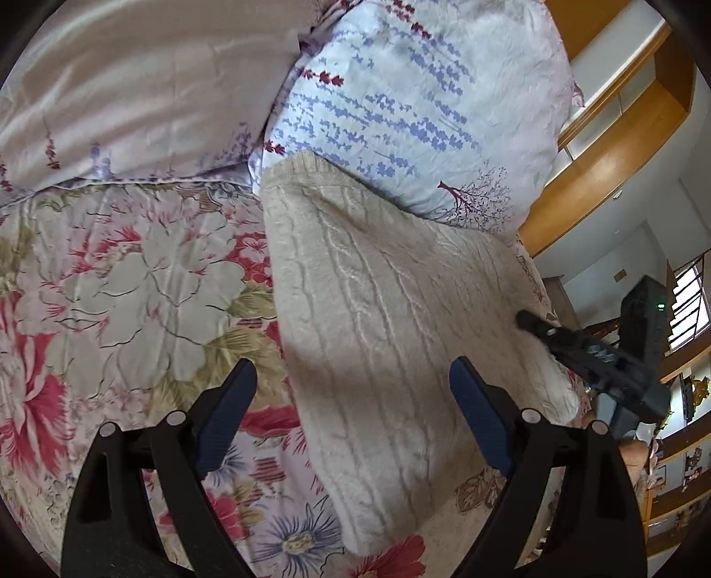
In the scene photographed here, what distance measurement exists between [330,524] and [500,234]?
0.349 metres

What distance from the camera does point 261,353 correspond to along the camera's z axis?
138mm

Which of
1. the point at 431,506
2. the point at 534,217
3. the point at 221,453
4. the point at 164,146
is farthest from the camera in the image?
the point at 534,217

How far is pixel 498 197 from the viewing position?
0.854ft

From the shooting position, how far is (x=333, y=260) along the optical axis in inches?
5.44

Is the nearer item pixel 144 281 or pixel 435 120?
pixel 144 281

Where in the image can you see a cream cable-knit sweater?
(391,311)

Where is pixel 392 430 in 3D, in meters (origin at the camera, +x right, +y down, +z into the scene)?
(0.017, 0.062, 0.109)

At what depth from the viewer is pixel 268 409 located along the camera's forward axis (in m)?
0.124

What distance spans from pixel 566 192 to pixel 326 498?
1.655 m

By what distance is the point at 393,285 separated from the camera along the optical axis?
5.81 inches

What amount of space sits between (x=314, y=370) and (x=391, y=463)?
5.4cm

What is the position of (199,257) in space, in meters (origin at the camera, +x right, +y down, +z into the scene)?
(-0.093, -0.020, 0.145)

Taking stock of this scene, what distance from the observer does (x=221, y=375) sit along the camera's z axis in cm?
12.1

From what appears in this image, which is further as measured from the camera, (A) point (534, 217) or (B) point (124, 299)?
(A) point (534, 217)

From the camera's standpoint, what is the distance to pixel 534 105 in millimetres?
199

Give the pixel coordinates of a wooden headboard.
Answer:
(622,134)

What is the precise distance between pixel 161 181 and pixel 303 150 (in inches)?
4.21

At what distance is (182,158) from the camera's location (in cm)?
14.5

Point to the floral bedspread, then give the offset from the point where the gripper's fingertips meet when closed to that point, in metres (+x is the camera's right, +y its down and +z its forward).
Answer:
(133,276), offset (-0.124, -0.043, -0.014)
